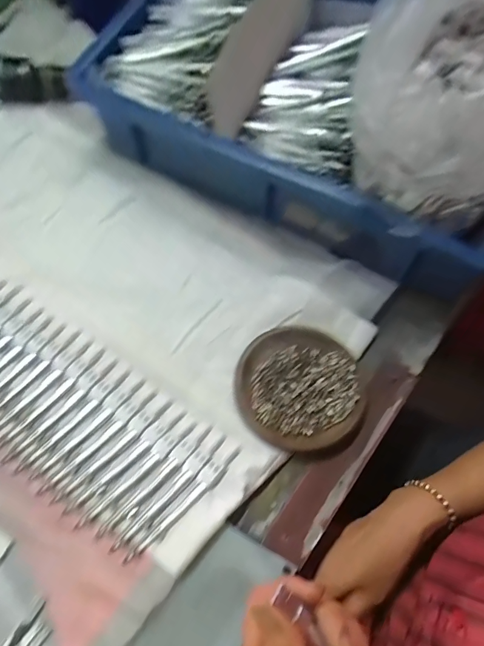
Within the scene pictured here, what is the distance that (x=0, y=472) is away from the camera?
1.097 ft

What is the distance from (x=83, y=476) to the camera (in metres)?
0.33

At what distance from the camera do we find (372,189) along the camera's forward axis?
417mm

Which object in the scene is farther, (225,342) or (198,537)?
(225,342)

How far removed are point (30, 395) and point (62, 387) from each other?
3.0 cm

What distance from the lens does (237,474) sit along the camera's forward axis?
1.071 ft

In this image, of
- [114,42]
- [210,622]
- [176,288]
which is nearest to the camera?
[210,622]

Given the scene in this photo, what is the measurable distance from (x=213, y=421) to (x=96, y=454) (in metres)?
0.11

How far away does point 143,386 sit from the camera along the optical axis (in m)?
0.37

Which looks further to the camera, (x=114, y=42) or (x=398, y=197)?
(x=114, y=42)

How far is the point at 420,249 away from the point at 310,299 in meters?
0.10

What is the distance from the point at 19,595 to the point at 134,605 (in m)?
0.10

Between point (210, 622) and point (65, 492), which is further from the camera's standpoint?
point (65, 492)

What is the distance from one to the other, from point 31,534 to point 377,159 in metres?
0.42

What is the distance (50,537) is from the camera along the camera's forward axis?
0.999ft

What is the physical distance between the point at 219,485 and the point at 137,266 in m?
0.23

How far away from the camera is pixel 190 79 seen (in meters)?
0.46

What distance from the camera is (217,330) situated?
398 millimetres

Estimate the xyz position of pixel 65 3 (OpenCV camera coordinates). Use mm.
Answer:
(-209, -354, 605)

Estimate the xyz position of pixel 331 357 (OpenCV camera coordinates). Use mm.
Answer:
(81, 36, 379)

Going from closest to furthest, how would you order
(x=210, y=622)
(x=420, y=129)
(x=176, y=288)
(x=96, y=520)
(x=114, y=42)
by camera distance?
(x=210, y=622)
(x=96, y=520)
(x=420, y=129)
(x=176, y=288)
(x=114, y=42)

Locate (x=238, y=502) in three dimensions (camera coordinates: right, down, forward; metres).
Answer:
(-0.003, 0.148, 0.313)

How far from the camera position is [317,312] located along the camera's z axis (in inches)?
15.71
